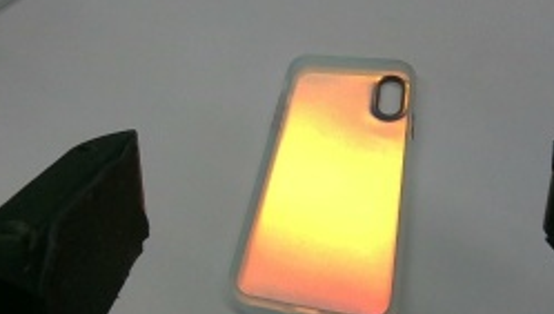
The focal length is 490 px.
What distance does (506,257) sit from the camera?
213 mm

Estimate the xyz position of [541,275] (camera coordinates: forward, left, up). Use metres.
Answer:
(0.207, -0.115, -0.051)

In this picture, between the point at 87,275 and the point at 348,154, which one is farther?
the point at 348,154

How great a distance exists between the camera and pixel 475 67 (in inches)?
10.76

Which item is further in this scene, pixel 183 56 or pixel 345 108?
pixel 183 56

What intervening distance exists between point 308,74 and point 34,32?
0.198 m

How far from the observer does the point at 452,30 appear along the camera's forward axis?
29.2 cm

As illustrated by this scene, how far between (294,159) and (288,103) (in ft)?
0.126

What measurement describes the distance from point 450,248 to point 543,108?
0.100 m

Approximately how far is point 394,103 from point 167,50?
0.149m

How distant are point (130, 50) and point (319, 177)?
0.158 metres

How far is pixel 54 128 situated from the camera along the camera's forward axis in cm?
28.7

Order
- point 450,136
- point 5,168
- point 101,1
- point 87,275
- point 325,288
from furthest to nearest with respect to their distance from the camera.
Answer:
point 101,1
point 5,168
point 450,136
point 325,288
point 87,275

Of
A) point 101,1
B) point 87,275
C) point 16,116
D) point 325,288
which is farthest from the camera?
point 101,1

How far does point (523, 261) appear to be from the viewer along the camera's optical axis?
0.211m

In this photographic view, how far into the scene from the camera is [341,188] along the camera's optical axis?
0.242 metres

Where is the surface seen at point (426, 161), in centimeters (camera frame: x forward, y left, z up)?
(24.4, -7.6, -0.2)

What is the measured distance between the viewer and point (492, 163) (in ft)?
0.782

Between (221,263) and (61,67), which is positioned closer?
(221,263)

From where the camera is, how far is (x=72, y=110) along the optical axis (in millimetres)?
294

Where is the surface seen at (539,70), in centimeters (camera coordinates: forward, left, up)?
(26.6, -15.1, 5.0)

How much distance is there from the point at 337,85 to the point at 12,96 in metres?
0.201

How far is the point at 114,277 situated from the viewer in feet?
0.261
